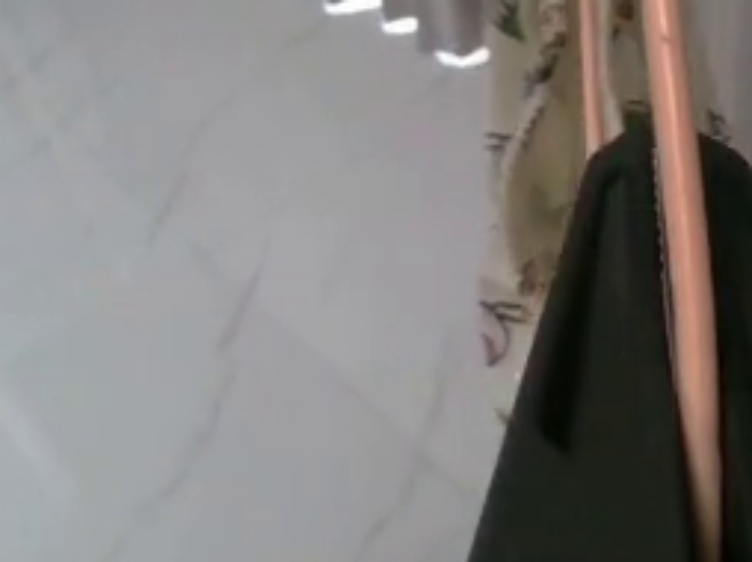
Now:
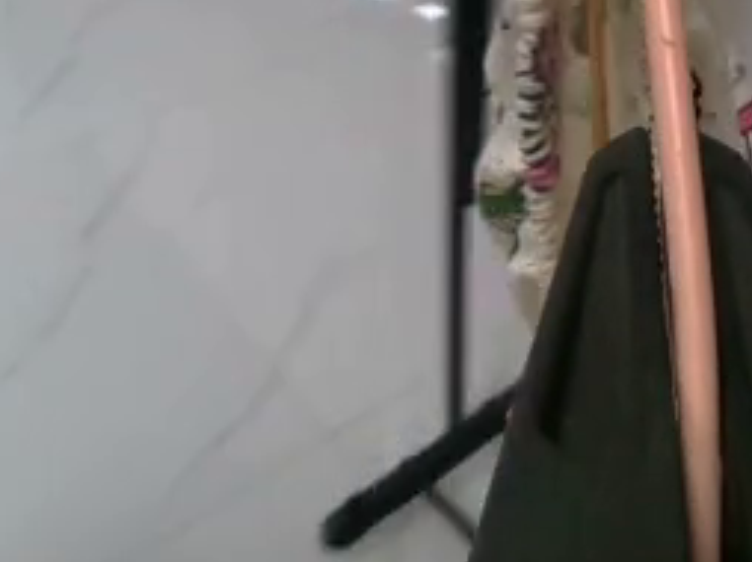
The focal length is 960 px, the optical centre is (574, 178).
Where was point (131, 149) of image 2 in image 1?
[249, 257]
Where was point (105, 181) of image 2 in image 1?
[229, 292]
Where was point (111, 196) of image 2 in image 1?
[237, 306]
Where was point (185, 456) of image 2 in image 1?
[342, 555]
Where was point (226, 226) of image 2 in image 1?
[348, 320]
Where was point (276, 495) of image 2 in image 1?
out of view
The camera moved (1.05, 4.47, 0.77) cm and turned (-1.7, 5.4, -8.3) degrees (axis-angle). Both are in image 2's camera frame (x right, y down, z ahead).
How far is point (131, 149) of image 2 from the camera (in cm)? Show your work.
Same point in image 1: (249, 257)
Lens distortion: small
With the camera's turn undone = (249, 257) rotated by (1.7, -5.4, 8.3) degrees = (139, 175)
Parallax in y = 175 - 149 = 26 px
Pixels from centre = 175 - 178 = -3 px
Depth = (focal length * move down - pixels from centre * move ahead) / parallax = (960 * 4.47 - (-3) * 0.77) / 26 = (4291.2 - (-2.31)) / 26 = 4293.51 / 26 = 165.1 cm
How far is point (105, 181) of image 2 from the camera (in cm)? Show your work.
Same point in image 1: (229, 292)
Lens distortion: small
With the camera's turn undone = (229, 292) rotated by (1.7, -5.4, 8.3) degrees = (113, 208)
Parallax in y = 208 - 181 = 27 px
Pixels from centre = 208 - 178 = 30 px
Depth = (focal length * move down - pixels from centre * move ahead) / parallax = (960 * 4.47 - 30 * 0.77) / 27 = (4291.2 - 23.1) / 27 = 4268.1 / 27 = 158.1 cm
